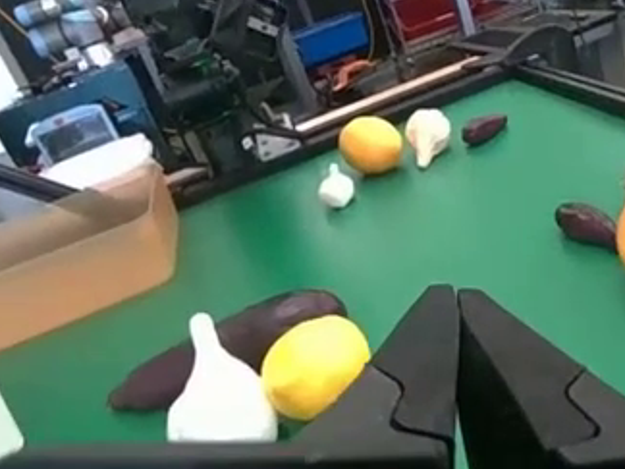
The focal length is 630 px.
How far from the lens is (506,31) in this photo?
2474 mm

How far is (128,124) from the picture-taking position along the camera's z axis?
107.50 inches

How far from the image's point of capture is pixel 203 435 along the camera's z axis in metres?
0.32

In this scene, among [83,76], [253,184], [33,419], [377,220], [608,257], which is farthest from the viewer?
[83,76]

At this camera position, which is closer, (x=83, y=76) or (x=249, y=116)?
(x=249, y=116)

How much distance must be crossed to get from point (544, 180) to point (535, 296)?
0.519 ft

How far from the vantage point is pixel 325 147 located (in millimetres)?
756

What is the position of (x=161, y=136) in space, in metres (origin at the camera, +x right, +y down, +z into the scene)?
(-0.630, -0.421, 2.761)

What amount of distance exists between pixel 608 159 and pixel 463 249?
0.15 metres

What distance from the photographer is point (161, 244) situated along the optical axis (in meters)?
0.57

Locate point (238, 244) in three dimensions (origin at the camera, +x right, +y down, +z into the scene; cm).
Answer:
(-6.7, 0.8, 60.5)

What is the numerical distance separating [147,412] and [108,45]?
2.56 m

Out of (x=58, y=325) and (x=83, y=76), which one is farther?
(x=83, y=76)

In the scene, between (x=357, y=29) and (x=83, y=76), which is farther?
(x=357, y=29)

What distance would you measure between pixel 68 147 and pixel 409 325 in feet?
9.31

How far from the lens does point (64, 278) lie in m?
0.56

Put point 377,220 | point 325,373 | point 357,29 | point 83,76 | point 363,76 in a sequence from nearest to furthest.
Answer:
point 325,373, point 377,220, point 363,76, point 83,76, point 357,29

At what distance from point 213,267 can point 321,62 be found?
356.5 cm

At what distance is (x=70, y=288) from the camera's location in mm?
572

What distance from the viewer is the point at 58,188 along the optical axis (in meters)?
0.73

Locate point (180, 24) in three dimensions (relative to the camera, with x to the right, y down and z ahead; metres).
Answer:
(-0.115, -0.187, 0.570)

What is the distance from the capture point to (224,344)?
390mm

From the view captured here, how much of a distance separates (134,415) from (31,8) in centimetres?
267.6
